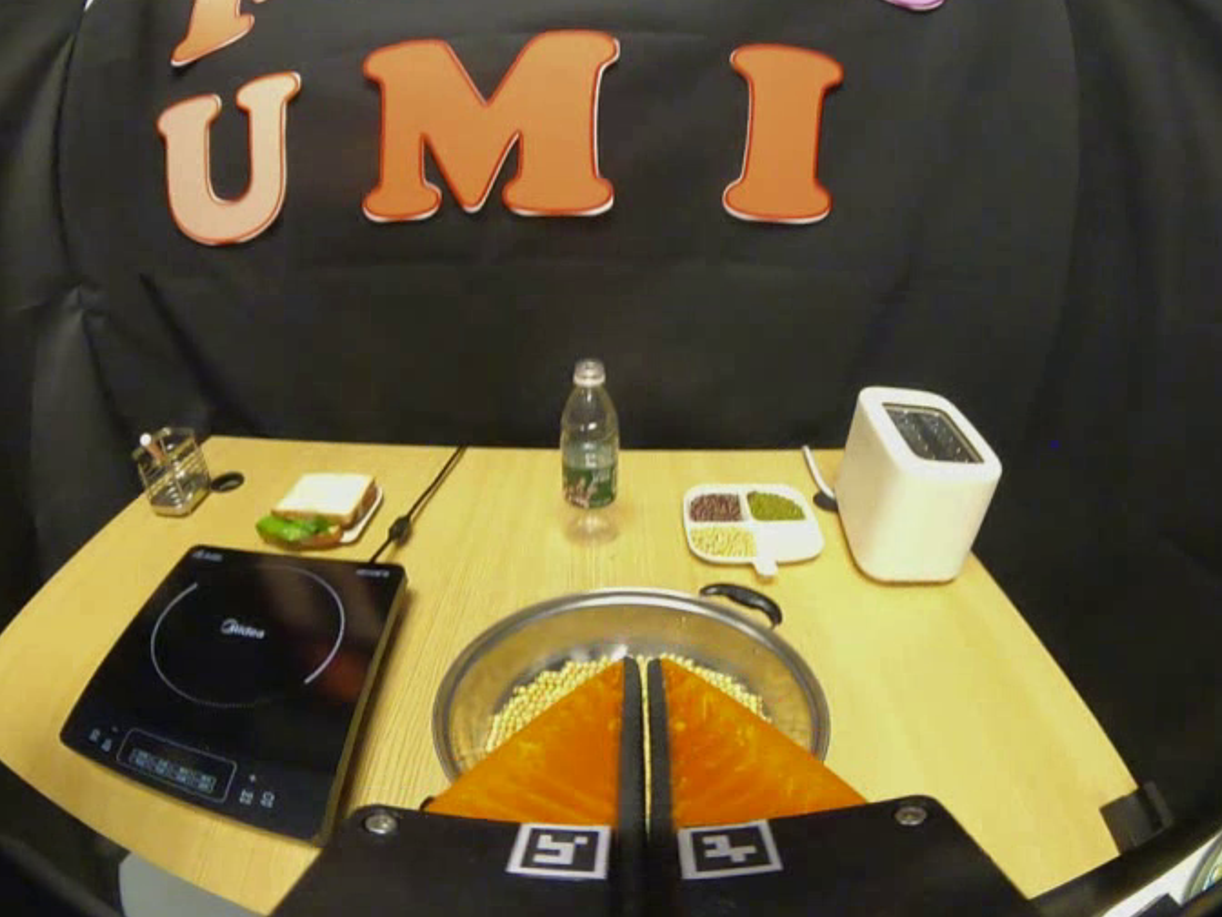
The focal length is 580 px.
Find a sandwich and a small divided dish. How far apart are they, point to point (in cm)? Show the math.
Sandwich: pixel (330, 503), depth ≈ 59.9 cm
Small divided dish: pixel (750, 526), depth ≈ 62.1 cm
Offset across the image ≈ 47.5 cm
Depth offset = 62.1 - 59.9 = 2.2 cm
Straight-line distance = √(offset across the image² + depth offset²) = √(47.5² + 2.2²) = 47.6 cm
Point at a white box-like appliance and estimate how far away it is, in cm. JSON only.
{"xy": [919, 475], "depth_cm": 47.6}
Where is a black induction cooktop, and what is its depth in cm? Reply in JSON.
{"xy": [217, 712], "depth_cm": 29.3}
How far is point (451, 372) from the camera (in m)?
0.837
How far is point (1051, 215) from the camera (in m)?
0.747
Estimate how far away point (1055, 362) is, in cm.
83.3
